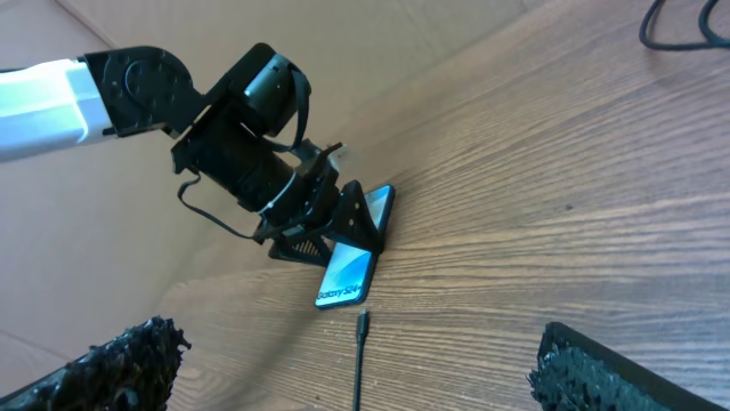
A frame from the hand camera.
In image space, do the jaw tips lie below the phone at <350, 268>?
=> Yes
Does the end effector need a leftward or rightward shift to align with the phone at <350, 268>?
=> Left
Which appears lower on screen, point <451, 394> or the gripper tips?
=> Point <451, 394>
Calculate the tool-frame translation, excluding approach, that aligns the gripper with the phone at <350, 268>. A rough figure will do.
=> Left: 0.01 metres, down: 0.16 metres
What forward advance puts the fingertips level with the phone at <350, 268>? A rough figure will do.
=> 0.26 metres
